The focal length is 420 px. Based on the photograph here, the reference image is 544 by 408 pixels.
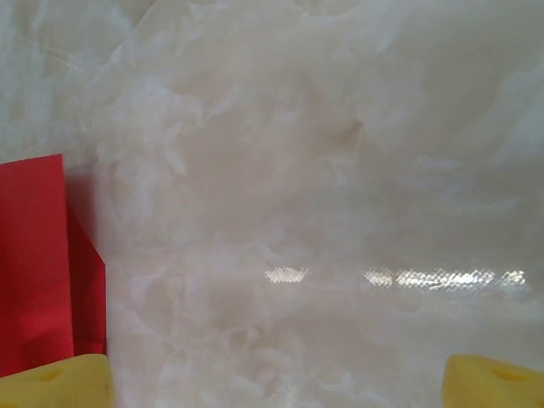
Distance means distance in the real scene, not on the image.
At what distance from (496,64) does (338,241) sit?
2.97 inches

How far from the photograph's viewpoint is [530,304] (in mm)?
116

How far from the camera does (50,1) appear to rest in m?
0.274

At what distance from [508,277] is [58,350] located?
19.3cm

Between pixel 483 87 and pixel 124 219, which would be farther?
pixel 124 219

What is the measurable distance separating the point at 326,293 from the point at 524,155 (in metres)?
0.078

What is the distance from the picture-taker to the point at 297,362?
0.154m

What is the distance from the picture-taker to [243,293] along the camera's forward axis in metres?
0.171

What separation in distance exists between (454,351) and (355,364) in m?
0.033

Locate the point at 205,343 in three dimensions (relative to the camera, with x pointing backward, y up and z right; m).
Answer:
(-0.180, -0.061, -0.029)

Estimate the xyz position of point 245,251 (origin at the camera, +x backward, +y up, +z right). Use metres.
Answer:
(-0.172, -0.020, -0.011)

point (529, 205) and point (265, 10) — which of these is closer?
point (529, 205)

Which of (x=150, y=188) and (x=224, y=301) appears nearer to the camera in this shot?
(x=224, y=301)

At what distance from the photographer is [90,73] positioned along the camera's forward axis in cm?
24.2

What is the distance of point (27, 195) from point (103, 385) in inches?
5.78

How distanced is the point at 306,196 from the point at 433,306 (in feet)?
0.194

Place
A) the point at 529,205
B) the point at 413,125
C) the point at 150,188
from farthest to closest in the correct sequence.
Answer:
the point at 150,188
the point at 413,125
the point at 529,205

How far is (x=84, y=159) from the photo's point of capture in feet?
0.784

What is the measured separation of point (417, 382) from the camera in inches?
5.15

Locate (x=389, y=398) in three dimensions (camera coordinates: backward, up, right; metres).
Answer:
(-0.135, -0.065, 0.039)

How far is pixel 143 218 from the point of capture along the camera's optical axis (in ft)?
0.682

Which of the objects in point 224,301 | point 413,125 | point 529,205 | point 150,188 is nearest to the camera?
point 529,205

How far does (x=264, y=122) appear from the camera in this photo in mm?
173
